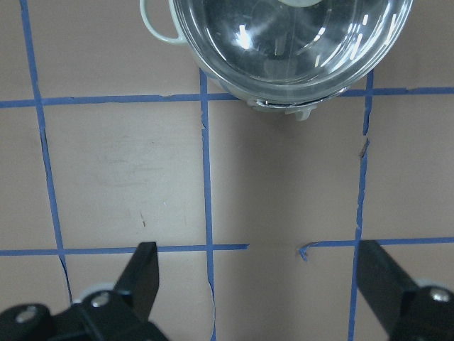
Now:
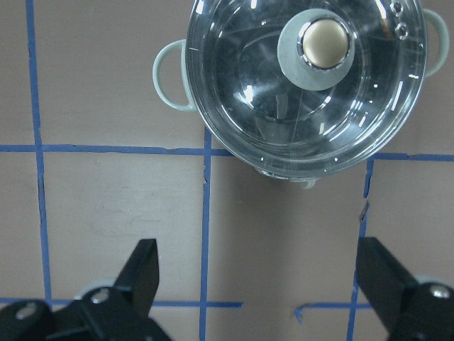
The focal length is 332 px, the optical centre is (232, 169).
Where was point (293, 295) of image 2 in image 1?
[296, 235]
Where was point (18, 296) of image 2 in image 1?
[32, 248]
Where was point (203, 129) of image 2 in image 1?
[198, 74]
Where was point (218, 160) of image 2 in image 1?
[214, 105]
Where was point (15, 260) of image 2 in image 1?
[26, 214]
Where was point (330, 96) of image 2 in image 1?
[324, 28]
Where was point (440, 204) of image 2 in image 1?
[441, 137]
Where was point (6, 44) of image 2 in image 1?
out of view
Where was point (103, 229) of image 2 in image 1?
[108, 179]
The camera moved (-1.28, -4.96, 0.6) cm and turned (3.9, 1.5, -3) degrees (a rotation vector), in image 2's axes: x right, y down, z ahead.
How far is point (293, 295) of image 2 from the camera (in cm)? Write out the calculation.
In image 1: (296, 235)
Lens distortion: small
Corrected for the turn = (296, 235) rotated by (-3.9, -1.5, 3) degrees = (284, 262)
Shift in y = 262 - 295 = -33 px
Pixels from centre = 262 - 169 = 93 px
Depth = (focal length * move down - pixels from centre * move ahead) / shift = (332 * (-4.96) - 93 * 0.6) / (-33) = (-1646.72 - 55.8) / (-33) = -1702.52 / (-33) = 51.6 cm
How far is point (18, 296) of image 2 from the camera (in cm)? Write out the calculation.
In image 1: (32, 248)
Lens distortion: small
Corrected for the turn = (32, 248) rotated by (-3.9, -1.5, 3) degrees = (12, 263)
Shift in y = 263 - 296 = -33 px
Pixels from centre = 263 - 169 = 94 px
Depth = (focal length * move down - pixels from centre * move ahead) / shift = (332 * (-4.96) - 94 * 0.6) / (-33) = (-1646.72 - 56.4) / (-33) = -1703.12 / (-33) = 51.6 cm
